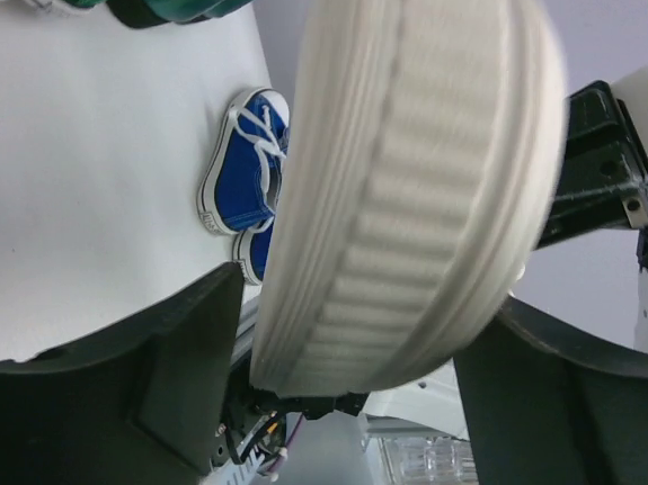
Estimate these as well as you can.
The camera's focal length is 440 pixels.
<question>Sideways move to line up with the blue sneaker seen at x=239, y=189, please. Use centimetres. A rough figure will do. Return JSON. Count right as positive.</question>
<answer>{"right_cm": -11}</answer>
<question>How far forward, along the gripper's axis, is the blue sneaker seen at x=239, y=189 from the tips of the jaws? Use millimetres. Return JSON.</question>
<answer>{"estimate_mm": 236}</answer>
